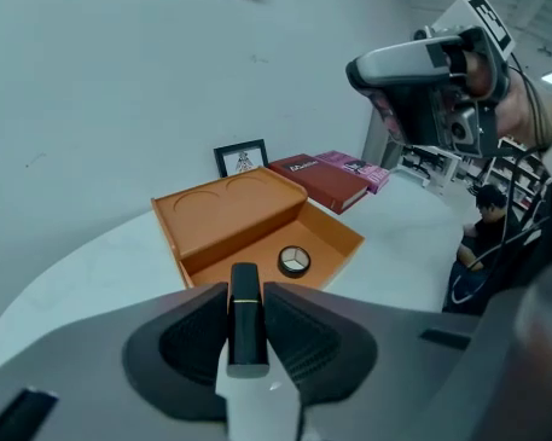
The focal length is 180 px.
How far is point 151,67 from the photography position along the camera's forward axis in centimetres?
20.7

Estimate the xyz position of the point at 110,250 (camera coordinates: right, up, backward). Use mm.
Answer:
(-300, -67, -254)

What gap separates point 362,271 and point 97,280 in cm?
44.5

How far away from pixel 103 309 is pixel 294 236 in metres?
0.337

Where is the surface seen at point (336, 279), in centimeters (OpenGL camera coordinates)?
(9.7, -9.5, -29.1)

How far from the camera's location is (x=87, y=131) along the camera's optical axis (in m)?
0.186

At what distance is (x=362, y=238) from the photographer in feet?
0.926

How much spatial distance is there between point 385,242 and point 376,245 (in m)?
0.031

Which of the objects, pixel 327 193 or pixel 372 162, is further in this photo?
pixel 372 162

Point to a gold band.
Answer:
(245, 301)

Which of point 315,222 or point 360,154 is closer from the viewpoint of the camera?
point 315,222

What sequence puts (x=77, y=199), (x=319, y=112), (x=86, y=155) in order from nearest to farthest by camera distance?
1. (x=86, y=155)
2. (x=77, y=199)
3. (x=319, y=112)

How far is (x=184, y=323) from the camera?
0.062m

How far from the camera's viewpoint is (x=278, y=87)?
1.424 ft

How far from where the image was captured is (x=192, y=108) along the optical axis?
0.308 meters

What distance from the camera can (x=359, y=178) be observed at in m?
0.516

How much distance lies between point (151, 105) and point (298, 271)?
15.31 inches

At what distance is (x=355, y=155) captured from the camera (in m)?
1.085
